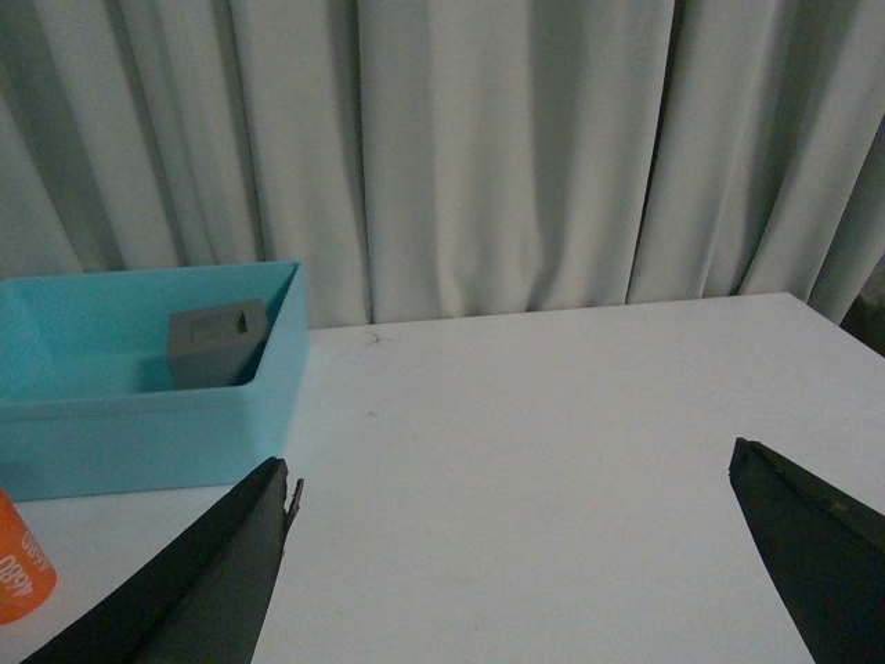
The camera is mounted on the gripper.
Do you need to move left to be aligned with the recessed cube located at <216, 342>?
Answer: yes
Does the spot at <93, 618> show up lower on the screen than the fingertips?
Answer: yes
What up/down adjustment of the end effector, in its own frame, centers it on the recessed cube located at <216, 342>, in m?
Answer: down 0.182 metres
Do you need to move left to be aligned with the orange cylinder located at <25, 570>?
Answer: yes
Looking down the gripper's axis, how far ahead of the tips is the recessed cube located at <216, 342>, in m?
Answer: roughly 0.351 metres
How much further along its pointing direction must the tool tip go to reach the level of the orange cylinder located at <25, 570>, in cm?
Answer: roughly 15.8 centimetres
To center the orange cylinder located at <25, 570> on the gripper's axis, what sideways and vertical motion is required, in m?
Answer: left 0.284 metres / down 0.243 metres
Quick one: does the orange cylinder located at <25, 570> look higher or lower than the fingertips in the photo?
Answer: lower
